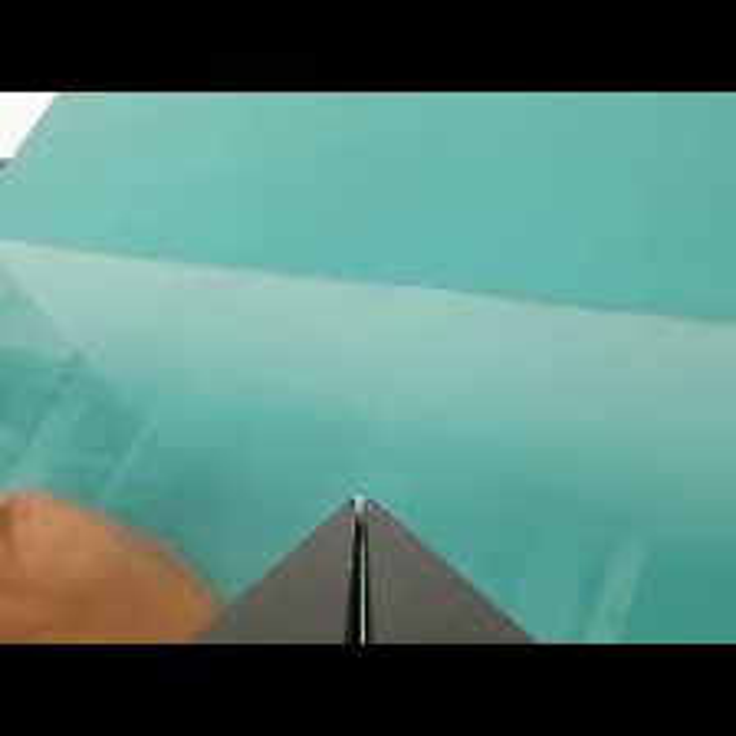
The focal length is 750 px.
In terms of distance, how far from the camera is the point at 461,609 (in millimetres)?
113

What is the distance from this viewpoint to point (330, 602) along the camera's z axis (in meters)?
0.117

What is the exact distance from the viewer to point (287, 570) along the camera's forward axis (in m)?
0.127

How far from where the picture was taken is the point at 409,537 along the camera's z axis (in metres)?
0.144

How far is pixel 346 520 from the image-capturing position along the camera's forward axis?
154 mm

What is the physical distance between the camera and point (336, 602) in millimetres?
118

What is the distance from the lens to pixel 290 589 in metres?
0.120
